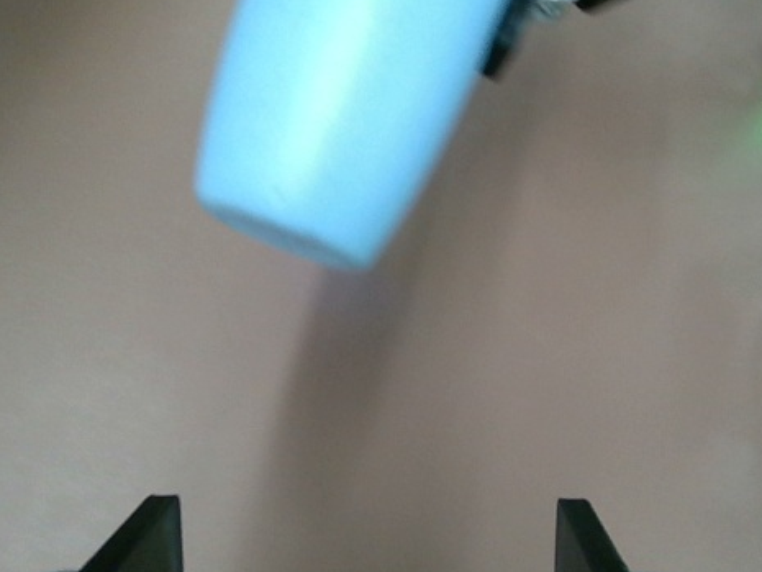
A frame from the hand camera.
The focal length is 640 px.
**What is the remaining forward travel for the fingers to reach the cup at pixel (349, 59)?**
0.026 meters.

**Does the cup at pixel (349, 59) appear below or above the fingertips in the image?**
Above.

